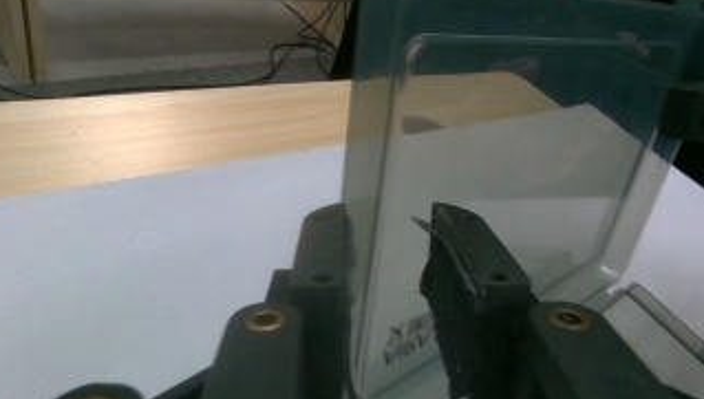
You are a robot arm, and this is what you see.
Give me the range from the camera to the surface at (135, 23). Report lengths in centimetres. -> That's 165.1cm.
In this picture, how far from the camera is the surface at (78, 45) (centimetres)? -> That's 145.8cm.
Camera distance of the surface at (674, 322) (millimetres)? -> About 241mm.
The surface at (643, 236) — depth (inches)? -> Maybe 14.8in.
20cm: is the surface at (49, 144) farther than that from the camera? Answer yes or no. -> Yes.
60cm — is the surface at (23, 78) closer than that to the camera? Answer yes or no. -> No.
